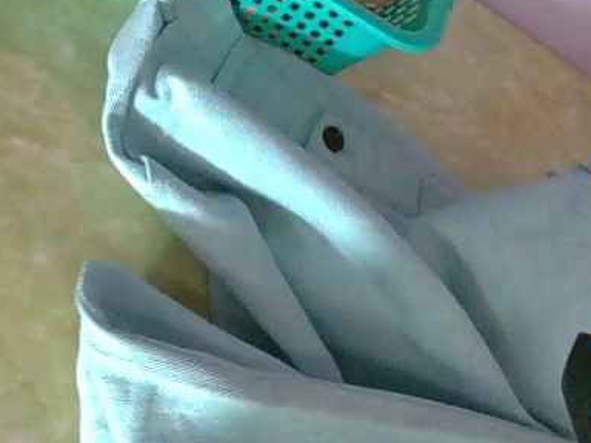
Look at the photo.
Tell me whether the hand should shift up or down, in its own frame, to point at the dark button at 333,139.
Go down.
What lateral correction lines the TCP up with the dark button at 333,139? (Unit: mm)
My estimate is 38 mm to the right.
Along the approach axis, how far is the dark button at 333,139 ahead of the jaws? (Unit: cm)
Roughly 29.1 cm.
